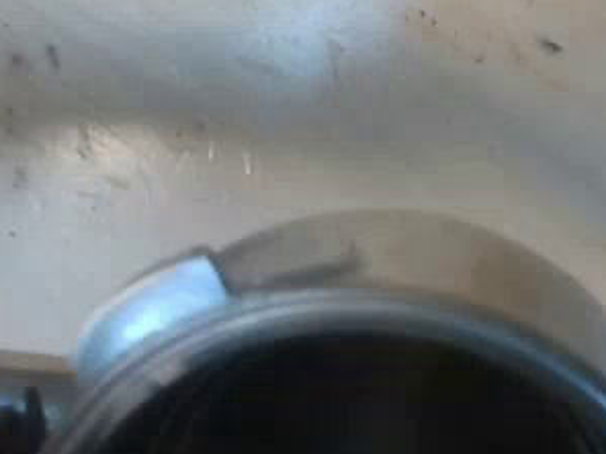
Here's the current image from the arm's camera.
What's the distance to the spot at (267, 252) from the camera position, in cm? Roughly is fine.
It's roughly 11 cm from the lens.
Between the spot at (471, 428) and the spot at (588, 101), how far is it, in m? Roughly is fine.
Just about 0.12 m.
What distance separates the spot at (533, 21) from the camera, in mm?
Looks like 235 mm.
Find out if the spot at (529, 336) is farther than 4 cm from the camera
yes
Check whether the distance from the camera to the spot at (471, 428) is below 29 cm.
yes
